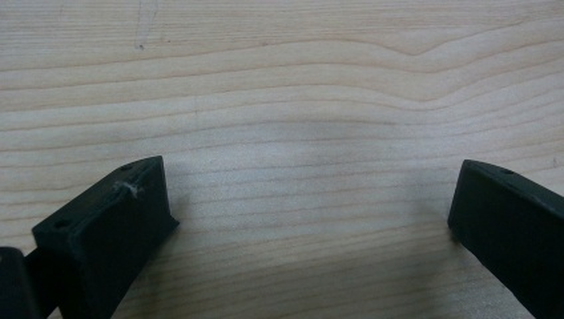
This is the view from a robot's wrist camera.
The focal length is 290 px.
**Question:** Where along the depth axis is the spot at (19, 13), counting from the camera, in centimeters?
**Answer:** 14.0 centimeters

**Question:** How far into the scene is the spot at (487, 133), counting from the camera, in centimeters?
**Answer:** 11.2 centimeters

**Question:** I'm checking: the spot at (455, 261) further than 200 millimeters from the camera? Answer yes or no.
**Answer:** no

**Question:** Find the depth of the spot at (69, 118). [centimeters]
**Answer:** 11.5 centimeters

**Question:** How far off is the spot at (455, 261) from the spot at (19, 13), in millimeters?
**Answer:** 216 millimeters

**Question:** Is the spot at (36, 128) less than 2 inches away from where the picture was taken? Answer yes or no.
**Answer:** no

